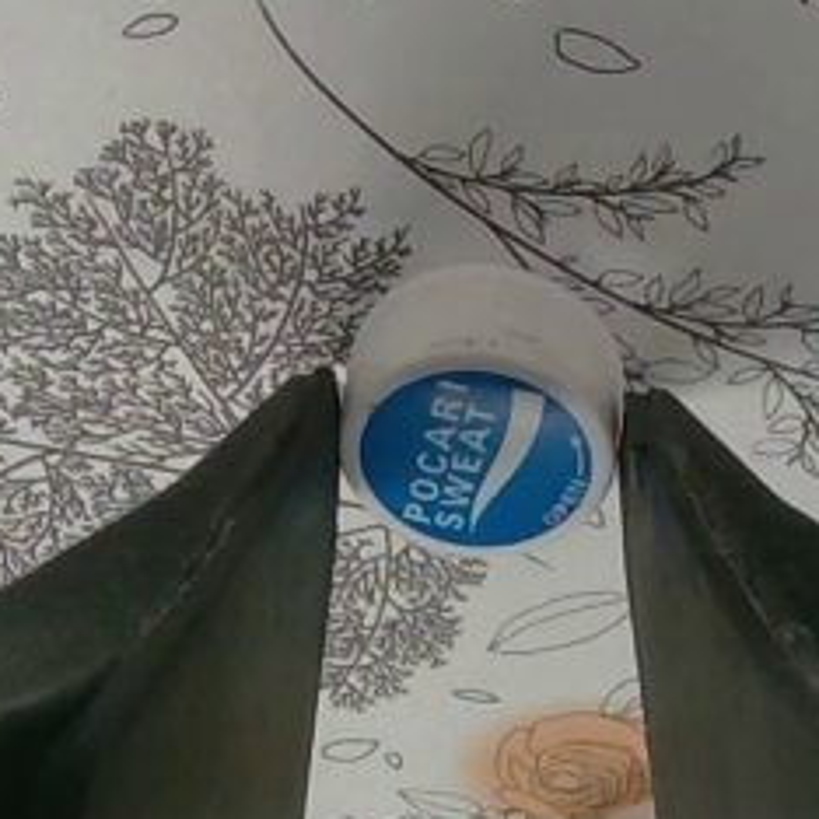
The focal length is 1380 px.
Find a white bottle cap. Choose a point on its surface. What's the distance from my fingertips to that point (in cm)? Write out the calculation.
Where the fingertips would meet: at (477, 417), depth: about 14.9 cm
White bottle cap: at (481, 376), depth: about 13.3 cm
Ahead = object depth - fingertip depth = 13.3 - 14.9 = -1.6 cm
Right of the fingertips: about 0.1 cm
Down from the fingertips: about -0.6 cm
Total distance = sqrt(ahead^2 + right^2 + down^2) = sqrt((-1.6)^2 + 0.1^2 + (-0.6)^2) = 1.7 cm
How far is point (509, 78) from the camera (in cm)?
13.6
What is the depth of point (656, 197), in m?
0.142
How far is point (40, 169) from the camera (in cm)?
14.6
